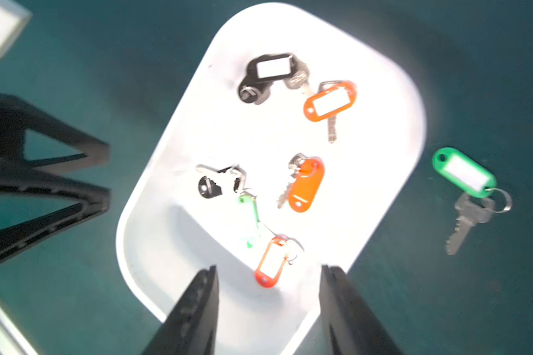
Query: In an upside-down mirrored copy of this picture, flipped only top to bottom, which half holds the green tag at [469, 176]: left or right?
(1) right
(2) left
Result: 1
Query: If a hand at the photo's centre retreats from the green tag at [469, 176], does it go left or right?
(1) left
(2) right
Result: 1
